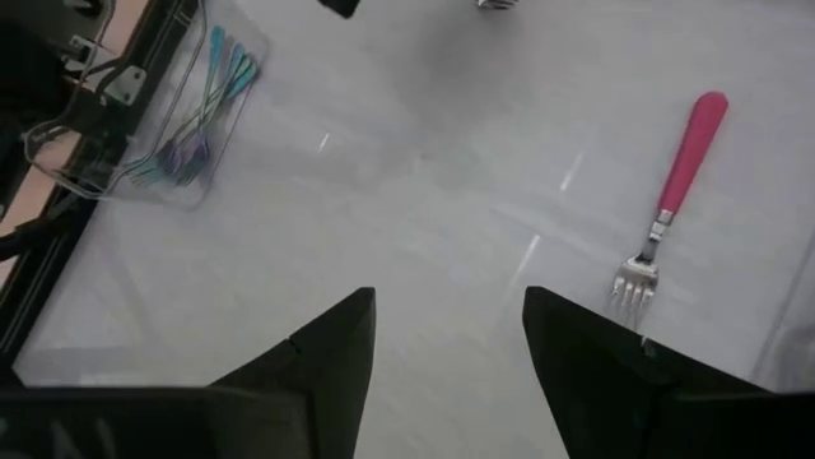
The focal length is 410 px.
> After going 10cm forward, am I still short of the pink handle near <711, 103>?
yes
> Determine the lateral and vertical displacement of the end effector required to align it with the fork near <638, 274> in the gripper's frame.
15.6cm right, 7.7cm down
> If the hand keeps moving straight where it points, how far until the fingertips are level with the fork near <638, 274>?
approx. 17.1cm
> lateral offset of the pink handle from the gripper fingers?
20.8cm right
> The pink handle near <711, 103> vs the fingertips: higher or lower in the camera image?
higher
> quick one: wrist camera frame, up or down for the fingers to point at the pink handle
up
